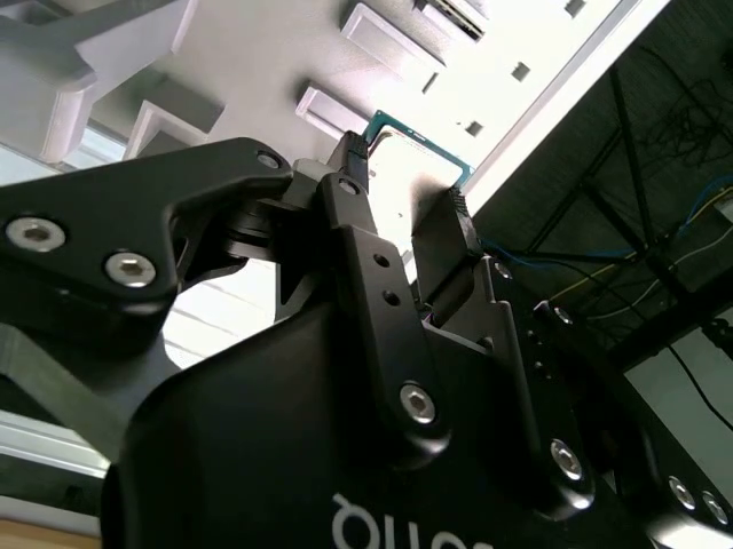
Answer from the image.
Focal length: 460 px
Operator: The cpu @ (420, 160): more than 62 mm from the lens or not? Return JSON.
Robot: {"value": true}
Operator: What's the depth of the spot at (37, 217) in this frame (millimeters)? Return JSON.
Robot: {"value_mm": 64}
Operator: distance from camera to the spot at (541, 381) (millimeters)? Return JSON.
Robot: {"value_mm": 88}
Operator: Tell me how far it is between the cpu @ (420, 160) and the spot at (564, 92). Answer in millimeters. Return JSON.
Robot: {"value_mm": 164}
